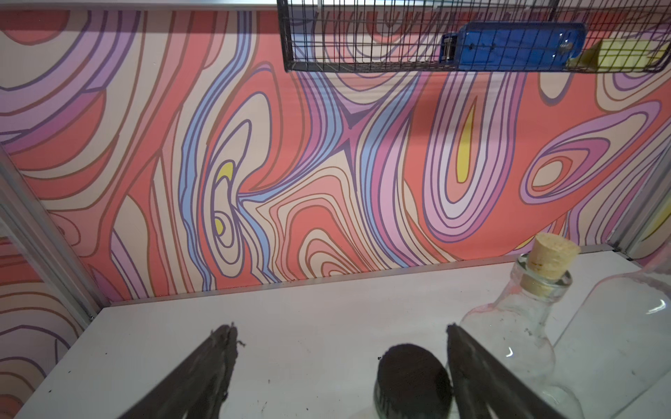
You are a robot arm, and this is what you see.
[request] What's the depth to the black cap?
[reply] 0.091 meters.
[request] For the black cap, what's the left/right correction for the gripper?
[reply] 0.029 meters to the right.
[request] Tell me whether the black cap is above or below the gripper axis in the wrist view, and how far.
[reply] 0.010 meters down.
